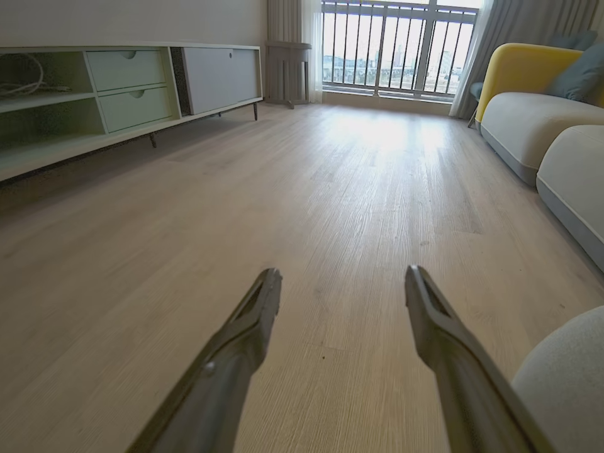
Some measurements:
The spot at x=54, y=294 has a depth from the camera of 2.6 ft.
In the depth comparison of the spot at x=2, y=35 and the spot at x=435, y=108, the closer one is the spot at x=2, y=35.
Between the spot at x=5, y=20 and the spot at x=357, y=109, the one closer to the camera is the spot at x=5, y=20.
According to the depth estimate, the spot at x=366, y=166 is 5.3 ft from the camera.
